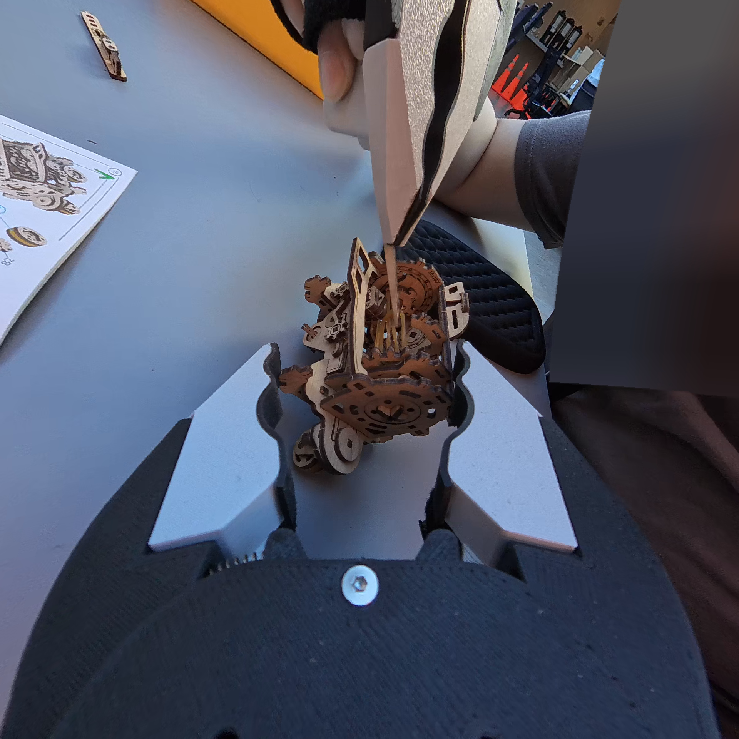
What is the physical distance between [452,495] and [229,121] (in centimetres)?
34.8

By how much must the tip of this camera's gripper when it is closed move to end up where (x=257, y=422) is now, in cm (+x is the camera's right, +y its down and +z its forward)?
(-3.1, 2.9, -6.5)

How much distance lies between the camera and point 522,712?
0.04 metres

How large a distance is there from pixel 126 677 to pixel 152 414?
0.11 m

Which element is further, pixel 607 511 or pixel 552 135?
pixel 552 135

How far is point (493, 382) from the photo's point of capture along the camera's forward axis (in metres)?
0.10

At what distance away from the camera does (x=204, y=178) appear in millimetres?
223

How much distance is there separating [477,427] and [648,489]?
0.682 feet

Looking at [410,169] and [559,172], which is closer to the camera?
[410,169]

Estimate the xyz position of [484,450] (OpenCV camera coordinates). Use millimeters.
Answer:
(29, 21, 79)

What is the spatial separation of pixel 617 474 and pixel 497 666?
246 millimetres

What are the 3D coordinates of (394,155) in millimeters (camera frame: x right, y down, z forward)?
(10, -84, 121)

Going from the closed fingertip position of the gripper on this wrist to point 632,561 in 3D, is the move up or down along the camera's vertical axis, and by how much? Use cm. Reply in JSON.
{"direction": "down", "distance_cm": 4.9}

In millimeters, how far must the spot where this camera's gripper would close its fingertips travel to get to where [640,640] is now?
126

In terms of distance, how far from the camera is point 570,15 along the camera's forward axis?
477.5 cm

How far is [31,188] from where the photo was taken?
157mm

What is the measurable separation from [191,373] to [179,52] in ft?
1.11

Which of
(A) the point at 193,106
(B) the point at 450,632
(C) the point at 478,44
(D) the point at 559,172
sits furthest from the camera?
(D) the point at 559,172

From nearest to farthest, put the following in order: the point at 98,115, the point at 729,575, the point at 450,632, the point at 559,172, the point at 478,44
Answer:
1. the point at 450,632
2. the point at 478,44
3. the point at 729,575
4. the point at 98,115
5. the point at 559,172

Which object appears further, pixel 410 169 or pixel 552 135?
pixel 552 135

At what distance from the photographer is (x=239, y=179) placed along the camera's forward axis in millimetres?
240

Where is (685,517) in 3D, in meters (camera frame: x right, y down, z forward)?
(0.191, 0.089, 0.187)

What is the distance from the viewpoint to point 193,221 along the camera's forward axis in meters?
0.20

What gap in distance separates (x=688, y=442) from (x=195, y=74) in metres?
0.49

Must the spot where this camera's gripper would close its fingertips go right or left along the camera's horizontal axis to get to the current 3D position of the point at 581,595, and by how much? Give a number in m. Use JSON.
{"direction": "right", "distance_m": 0.036}

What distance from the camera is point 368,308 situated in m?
0.14

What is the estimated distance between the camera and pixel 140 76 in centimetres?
24.5
